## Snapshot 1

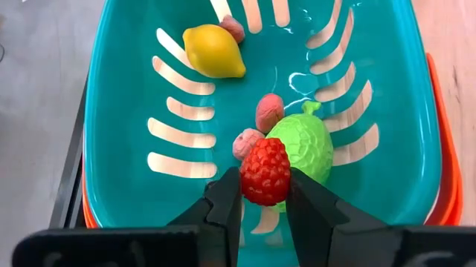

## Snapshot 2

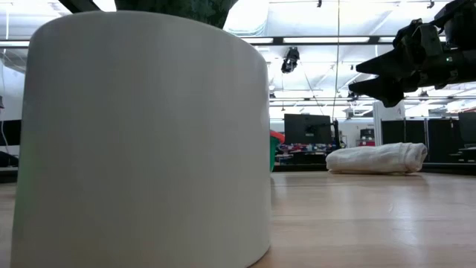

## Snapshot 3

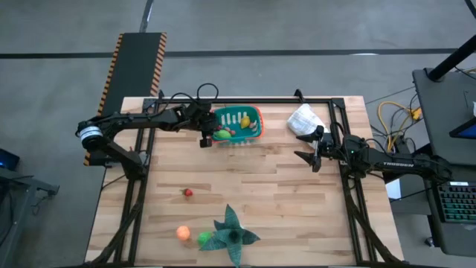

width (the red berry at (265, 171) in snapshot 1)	20 millimetres
